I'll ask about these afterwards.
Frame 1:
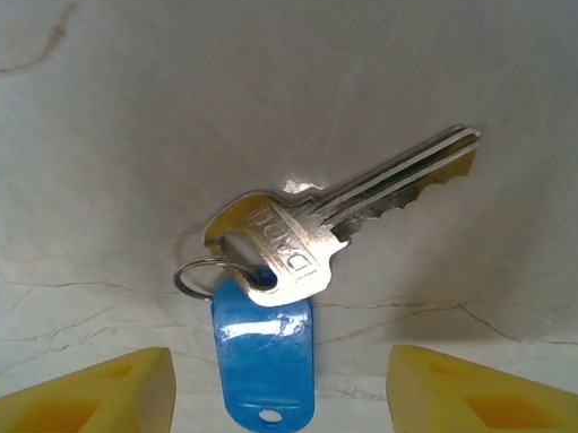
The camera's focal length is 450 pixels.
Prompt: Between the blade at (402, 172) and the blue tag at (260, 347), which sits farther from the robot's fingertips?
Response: the blade

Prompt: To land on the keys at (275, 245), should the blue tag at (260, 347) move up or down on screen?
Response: up

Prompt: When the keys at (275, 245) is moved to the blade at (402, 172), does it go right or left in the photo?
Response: right

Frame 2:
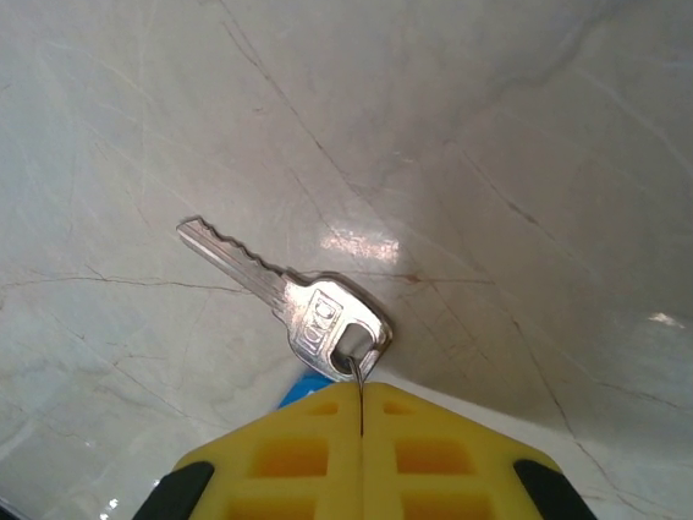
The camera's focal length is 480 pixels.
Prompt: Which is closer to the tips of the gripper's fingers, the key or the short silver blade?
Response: the key

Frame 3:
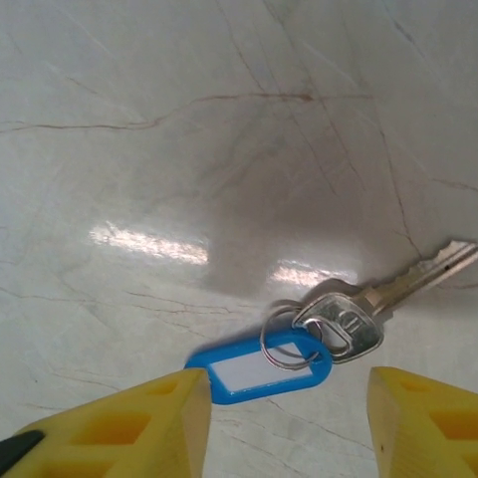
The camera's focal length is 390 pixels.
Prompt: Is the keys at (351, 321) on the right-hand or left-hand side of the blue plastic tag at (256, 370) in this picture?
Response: right

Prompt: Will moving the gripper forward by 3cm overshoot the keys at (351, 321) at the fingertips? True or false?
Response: true

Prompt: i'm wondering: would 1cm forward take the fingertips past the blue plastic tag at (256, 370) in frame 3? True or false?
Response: false

